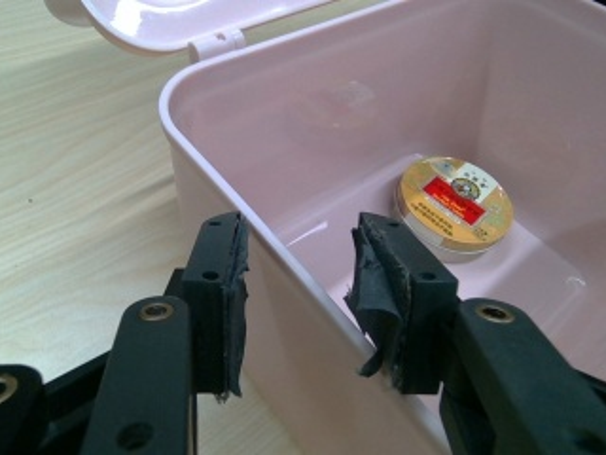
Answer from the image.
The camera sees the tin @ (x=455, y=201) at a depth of 260 mm.
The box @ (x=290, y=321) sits 111 mm from the camera.
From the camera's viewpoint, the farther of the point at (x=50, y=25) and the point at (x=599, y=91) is the point at (x=50, y=25).
